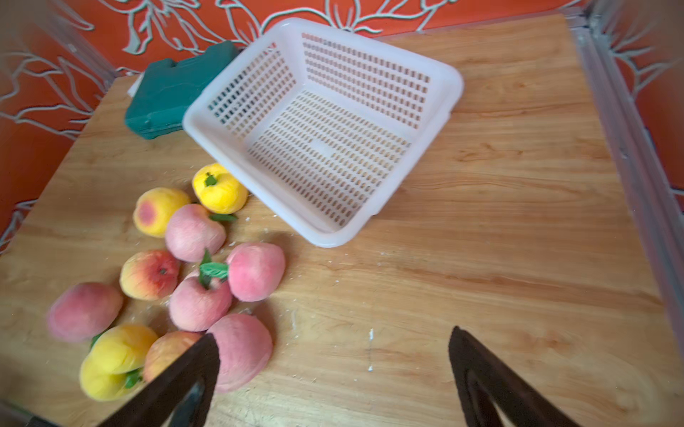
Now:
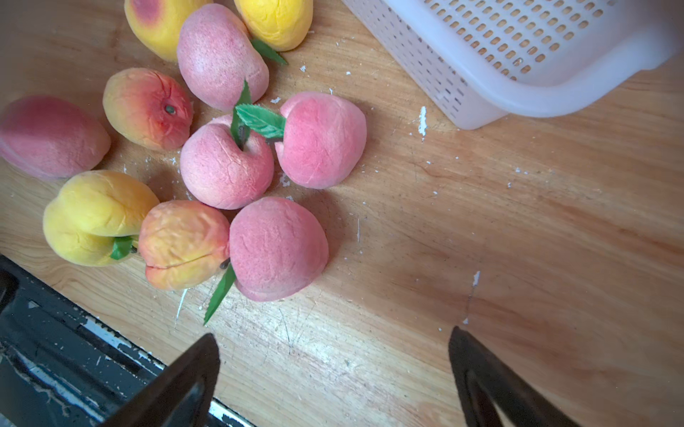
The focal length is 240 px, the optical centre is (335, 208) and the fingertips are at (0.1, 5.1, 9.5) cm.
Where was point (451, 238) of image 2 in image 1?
[352, 310]
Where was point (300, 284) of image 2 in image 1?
[251, 371]
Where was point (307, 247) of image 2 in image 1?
[250, 344]
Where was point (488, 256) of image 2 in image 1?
[375, 316]
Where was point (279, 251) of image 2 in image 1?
[229, 351]
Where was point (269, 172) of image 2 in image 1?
[227, 297]
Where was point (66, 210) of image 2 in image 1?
[96, 360]
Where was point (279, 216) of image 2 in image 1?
[228, 328]
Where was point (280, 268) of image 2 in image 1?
[231, 363]
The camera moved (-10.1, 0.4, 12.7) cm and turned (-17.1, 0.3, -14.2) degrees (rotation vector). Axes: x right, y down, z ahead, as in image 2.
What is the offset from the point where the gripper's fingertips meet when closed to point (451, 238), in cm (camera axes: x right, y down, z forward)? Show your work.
In image 1: (352, 310)
Lens distortion: small
With the camera's turn undone = (352, 310) rotated by (17.1, -0.3, 14.2) degrees = (334, 234)
Shift in x = 334 - 451 = -117 px
Pixels from centre = 334 - 335 = -1 px
Depth = (focal length × move right - pixels from centre × move ahead) / shift = (240 × (-10.1) - (-1) × 12.7) / (-117) = (-2424 - (-12.7)) / (-117) = -2411.3 / (-117) = 20.6 cm
Right of the camera ≈ 10.1 cm
Down from the camera ≈ 2.4 cm
Offset = (right, down, depth) - fingertips = (10.1, 2.4, 20.6) - (0.1, 5.1, 9.5) = (10.0, -2.7, 11.1) cm
Between the fingers? no
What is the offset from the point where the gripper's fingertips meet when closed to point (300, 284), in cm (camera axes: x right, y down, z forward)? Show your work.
In image 1: (251, 371)
Lens distortion: small
With the camera's turn undone = (251, 371) rotated by (17.1, -0.3, 14.2) degrees = (235, 261)
Shift in x = 235 - 300 = -65 px
Pixels from centre = 235 - 335 = -100 px
Depth = (focal length × move right - pixels from centre × move ahead) / shift = (240 × (-10.1) - (-100) × 12.7) / (-65) = (-2424 - (-1270)) / (-65) = -1154 / (-65) = 17.8 cm
Right of the camera ≈ -2.5 cm
Down from the camera ≈ 5.2 cm
Offset = (right, down, depth) - fingertips = (-2.5, 5.2, 17.8) - (0.1, 5.1, 9.5) = (-2.6, 0.1, 8.3) cm
Between the fingers? no
